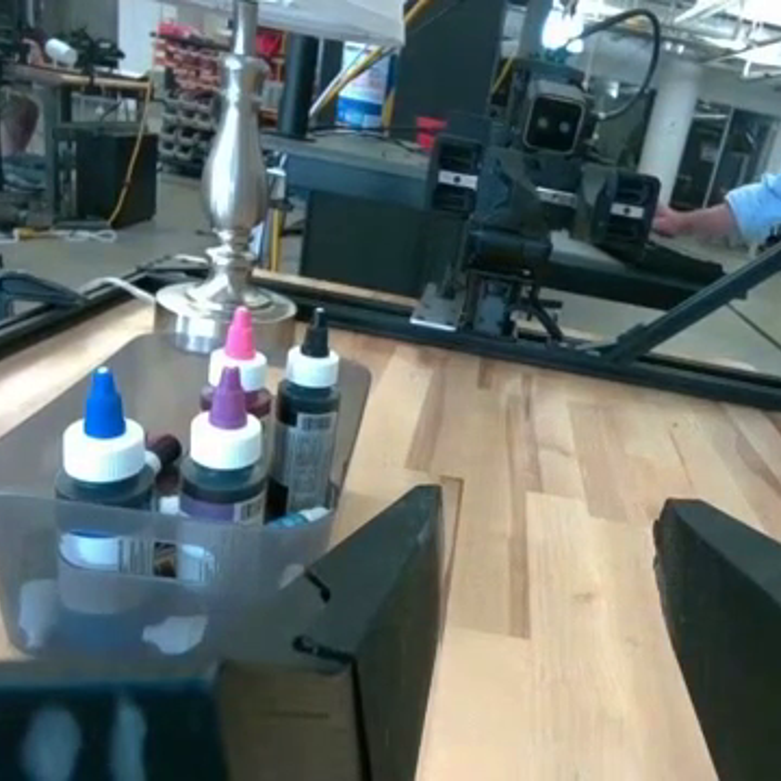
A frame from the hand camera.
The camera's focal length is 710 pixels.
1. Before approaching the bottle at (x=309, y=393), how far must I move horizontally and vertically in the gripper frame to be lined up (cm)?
9.8 cm left; 5.6 cm down
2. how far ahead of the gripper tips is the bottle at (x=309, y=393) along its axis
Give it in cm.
21.8 cm
